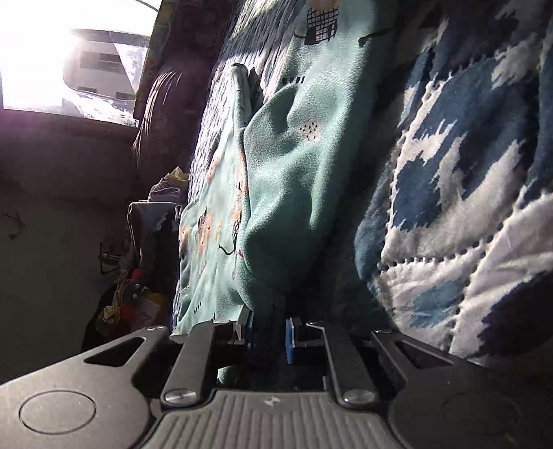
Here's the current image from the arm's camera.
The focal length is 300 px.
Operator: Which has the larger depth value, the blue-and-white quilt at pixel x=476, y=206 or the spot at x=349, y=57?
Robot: The spot at x=349, y=57.
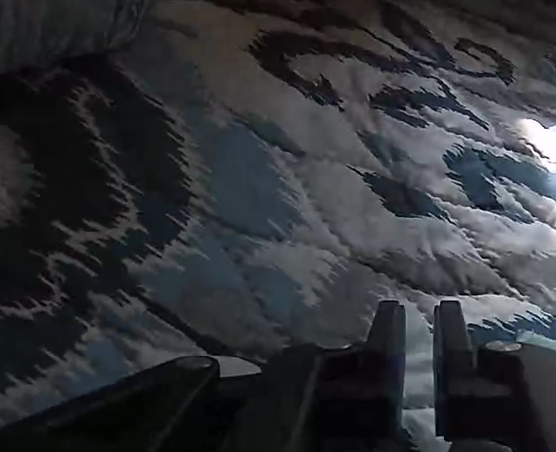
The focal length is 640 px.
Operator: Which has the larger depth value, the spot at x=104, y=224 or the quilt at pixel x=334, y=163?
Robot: The quilt at pixel x=334, y=163.
